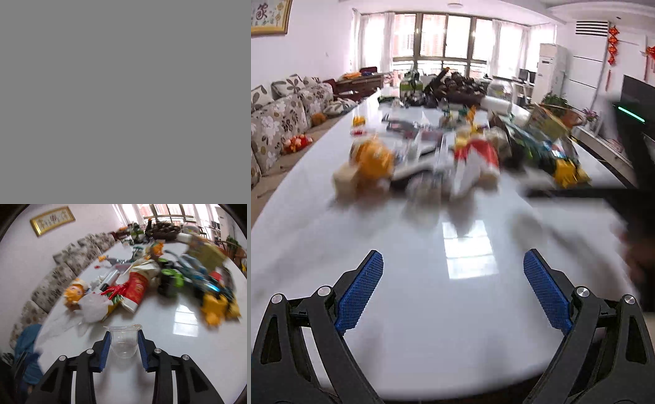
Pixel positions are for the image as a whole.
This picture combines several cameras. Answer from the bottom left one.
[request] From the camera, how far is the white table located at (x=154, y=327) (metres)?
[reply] 0.148 metres.
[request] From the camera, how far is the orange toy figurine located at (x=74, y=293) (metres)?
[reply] 0.221 metres.
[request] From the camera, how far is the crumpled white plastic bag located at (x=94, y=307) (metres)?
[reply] 0.155 metres.
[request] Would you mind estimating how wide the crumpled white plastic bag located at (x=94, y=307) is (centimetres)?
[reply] 5.6 centimetres.
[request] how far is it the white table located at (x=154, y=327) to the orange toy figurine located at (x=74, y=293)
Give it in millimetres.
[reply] 207 millimetres.
